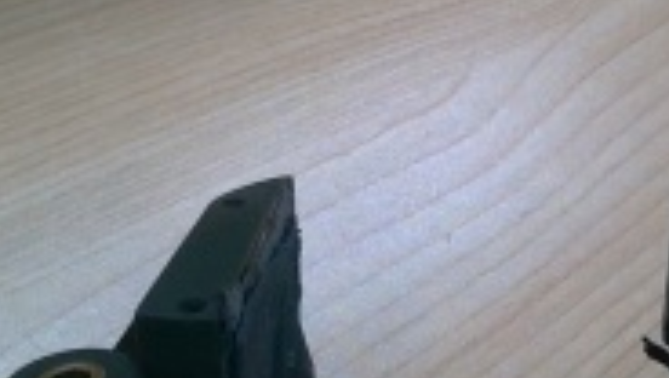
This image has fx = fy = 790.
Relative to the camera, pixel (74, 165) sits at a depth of 15.6 cm.
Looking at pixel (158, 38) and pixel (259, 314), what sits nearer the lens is pixel (259, 314).
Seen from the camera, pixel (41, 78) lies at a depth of 16.2 cm.
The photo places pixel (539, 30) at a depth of 19.4 cm.
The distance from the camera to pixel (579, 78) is 19.1 cm.
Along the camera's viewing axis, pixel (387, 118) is 17.4 cm out.
